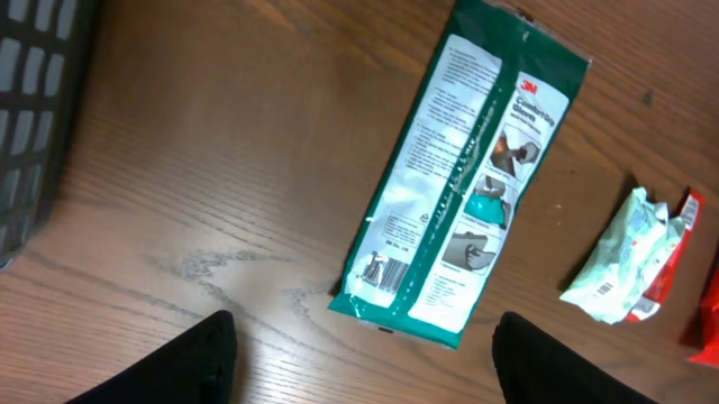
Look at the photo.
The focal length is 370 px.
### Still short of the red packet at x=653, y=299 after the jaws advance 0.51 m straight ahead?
no

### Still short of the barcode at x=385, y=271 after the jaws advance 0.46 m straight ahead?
no

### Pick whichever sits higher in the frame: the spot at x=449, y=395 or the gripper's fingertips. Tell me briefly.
In the frame, the gripper's fingertips appear higher than the spot at x=449, y=395.

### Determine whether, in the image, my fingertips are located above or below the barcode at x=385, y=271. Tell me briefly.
In the image, the fingertips are below the barcode at x=385, y=271.

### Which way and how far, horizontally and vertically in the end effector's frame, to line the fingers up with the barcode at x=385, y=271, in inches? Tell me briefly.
Move 0.8 in right and 5.0 in down.

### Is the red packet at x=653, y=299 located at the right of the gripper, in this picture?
yes

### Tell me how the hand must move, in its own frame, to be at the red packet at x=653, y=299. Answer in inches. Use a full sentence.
The gripper should go 12.0 in right, 7.3 in down and 8.8 in forward.

